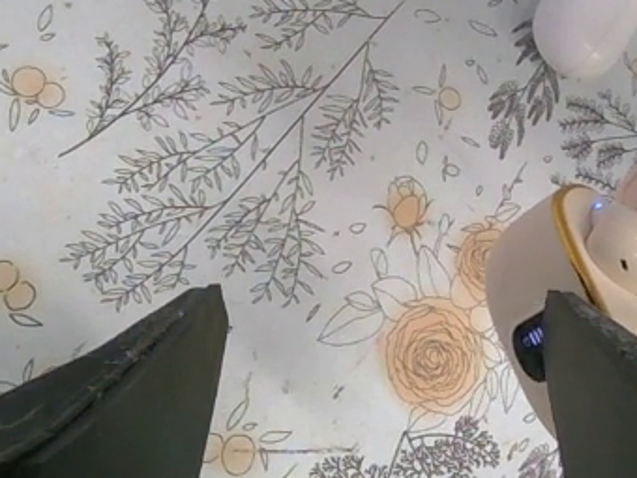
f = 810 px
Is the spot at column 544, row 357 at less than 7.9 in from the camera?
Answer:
Yes.
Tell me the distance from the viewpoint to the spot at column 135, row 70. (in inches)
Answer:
Roughly 10.6 in.
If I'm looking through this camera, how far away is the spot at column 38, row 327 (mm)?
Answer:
It's roughly 251 mm from the lens.
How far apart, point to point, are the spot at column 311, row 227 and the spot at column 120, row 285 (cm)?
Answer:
Best guess: 6.7 cm.
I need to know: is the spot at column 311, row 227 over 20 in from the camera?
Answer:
No.
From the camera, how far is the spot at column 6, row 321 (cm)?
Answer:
Close to 24.9 cm.
